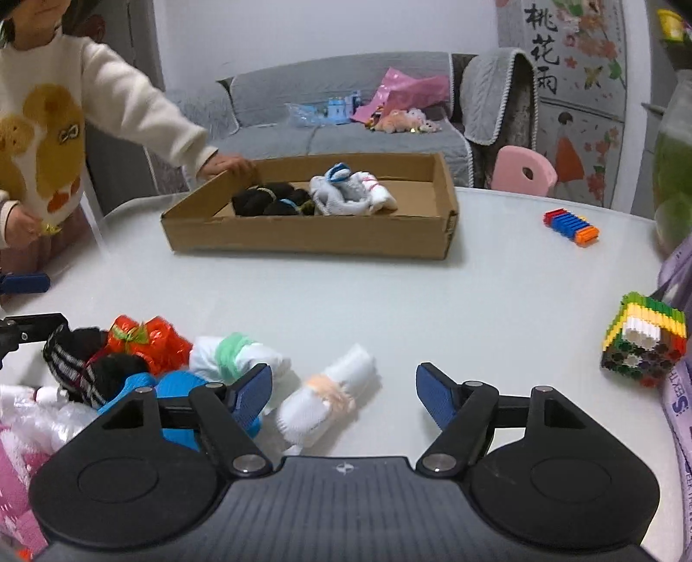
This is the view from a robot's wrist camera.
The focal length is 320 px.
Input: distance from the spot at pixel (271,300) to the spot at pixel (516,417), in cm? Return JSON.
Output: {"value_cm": 21.8}
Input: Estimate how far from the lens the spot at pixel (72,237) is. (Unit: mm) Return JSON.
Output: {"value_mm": 456}
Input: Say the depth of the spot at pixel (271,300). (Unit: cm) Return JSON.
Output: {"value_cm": 26.6}
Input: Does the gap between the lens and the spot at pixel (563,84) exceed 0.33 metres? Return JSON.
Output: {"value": true}
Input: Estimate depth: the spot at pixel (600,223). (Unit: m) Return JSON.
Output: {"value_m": 0.329}
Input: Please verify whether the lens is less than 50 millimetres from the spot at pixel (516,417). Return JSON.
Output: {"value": false}
